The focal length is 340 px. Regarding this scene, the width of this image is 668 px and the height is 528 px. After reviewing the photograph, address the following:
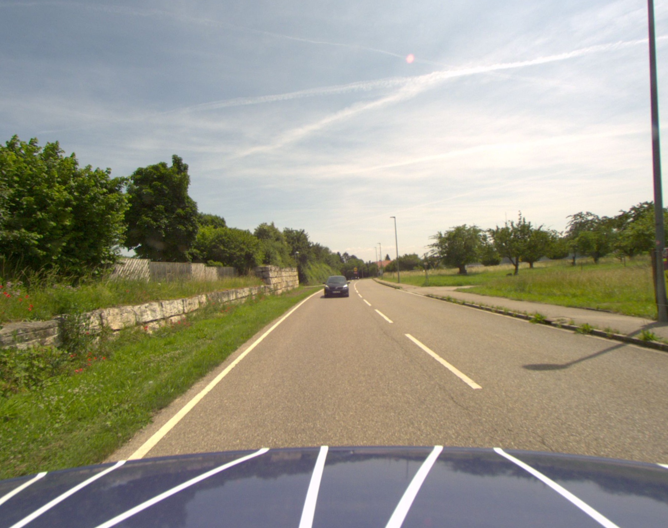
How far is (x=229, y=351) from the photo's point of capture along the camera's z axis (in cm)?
732

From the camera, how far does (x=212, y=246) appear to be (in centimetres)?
2621

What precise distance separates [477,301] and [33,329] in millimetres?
14693

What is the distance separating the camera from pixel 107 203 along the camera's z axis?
9.04 meters

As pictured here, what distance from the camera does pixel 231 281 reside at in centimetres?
2139

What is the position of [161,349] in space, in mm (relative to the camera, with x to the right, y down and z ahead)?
(-4013, 1972, 7623)

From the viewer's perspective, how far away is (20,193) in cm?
759

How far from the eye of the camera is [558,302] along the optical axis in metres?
11.9

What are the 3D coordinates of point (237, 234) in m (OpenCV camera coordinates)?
(-7.51, -2.20, 25.95)

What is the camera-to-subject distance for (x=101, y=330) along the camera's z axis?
7.27 meters

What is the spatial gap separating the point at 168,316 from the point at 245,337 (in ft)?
9.84

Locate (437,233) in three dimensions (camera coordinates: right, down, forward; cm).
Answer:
(1731, -500, 5759)

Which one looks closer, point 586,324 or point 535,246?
point 586,324

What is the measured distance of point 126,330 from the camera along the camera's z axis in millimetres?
7905

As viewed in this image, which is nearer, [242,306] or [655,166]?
[655,166]

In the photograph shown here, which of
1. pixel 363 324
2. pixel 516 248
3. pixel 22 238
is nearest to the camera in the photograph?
pixel 22 238

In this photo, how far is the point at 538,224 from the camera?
1402 inches

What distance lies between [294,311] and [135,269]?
676 cm

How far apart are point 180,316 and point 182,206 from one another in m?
12.3

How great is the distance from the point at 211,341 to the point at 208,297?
5747 mm

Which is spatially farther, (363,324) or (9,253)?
(363,324)

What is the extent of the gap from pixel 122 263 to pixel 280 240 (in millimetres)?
23542

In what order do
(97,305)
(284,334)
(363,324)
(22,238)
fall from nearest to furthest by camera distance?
(22,238), (97,305), (284,334), (363,324)
